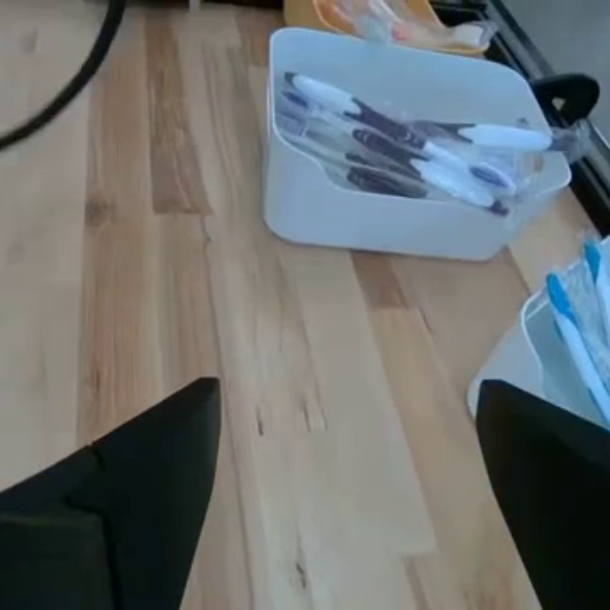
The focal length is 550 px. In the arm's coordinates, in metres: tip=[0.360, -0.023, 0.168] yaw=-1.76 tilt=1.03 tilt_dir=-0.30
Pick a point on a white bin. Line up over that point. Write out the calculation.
White bin: pixel (409, 153)
Going straight down, the gripper lands at: (242, 587)
Gap right in the picture ≈ 0.087 m
Gap up in the picture ≈ 0.259 m
Picture right, in the arm's axes = (cos(yaw), sin(yaw)) = (cos(-1.76), sin(-1.76)) = (-0.188, -0.982)
Picture up, in the arm's axes = (-sin(yaw), cos(yaw)) = (0.982, -0.188)
Move = gap right * picture right + gap up * picture up = 0.087 * (-0.188, -0.982) + 0.259 * (0.982, -0.188) = (0.238, -0.134) m
Target = tip + move = (0.360, -0.023) + (0.238, -0.134) = (0.598, -0.157) m
Length of the move = sqrt(0.238^2 + (-0.134)^2) = 0.273 m
Lined up before the move (within 0.02 m)? 0.273 >= 0.02, so no
